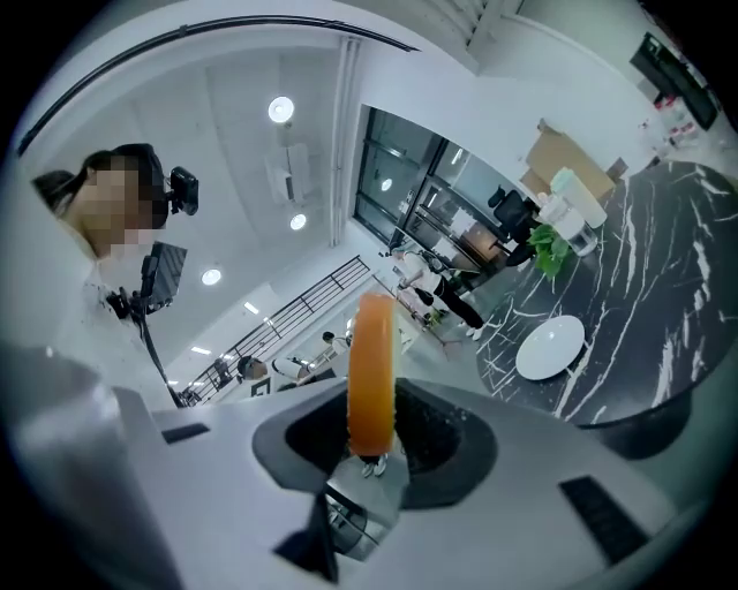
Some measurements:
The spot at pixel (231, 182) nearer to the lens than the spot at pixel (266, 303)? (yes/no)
yes
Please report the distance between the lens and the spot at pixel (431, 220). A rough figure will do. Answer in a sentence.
The picture puts the spot at pixel (431, 220) at a depth of 3.9 meters.
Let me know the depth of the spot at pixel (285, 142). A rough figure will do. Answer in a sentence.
The depth of the spot at pixel (285, 142) is 3.0 meters.
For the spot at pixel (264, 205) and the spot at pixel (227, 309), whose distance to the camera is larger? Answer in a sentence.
Between the spot at pixel (264, 205) and the spot at pixel (227, 309), the more distant from the lens is the spot at pixel (227, 309).
